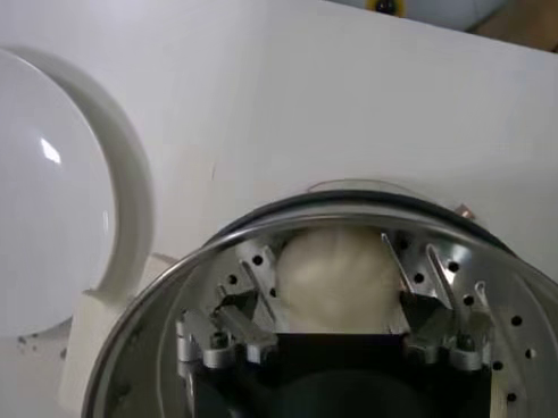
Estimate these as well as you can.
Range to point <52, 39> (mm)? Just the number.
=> 407
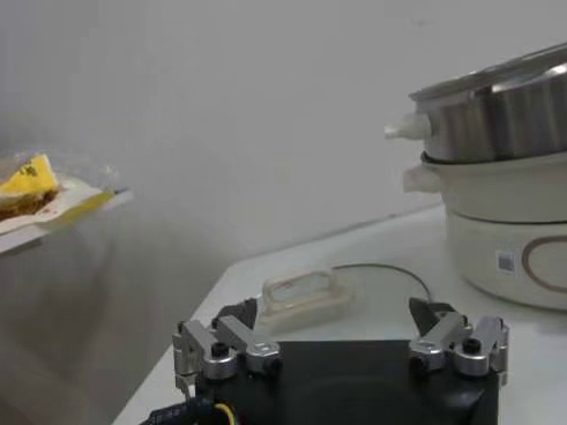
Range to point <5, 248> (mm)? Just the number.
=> 466
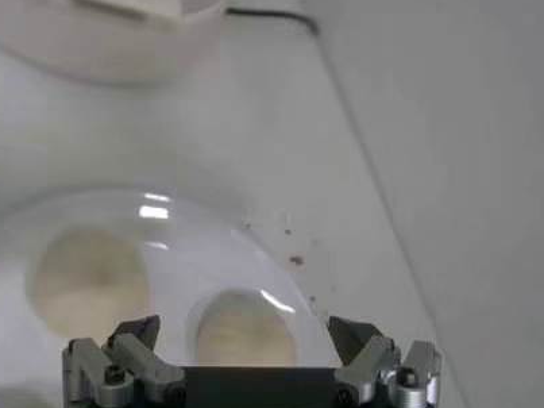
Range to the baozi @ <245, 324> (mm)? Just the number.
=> 352
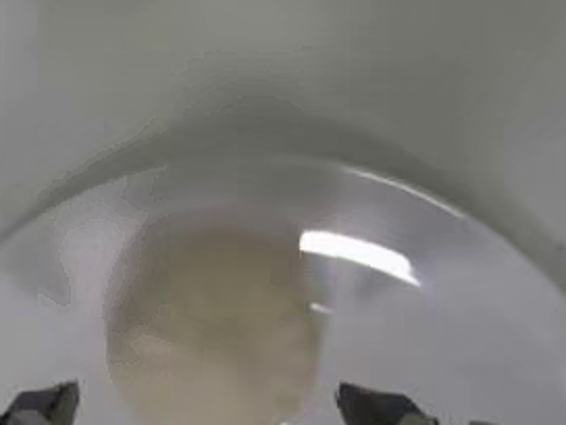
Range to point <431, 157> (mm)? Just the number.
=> 297
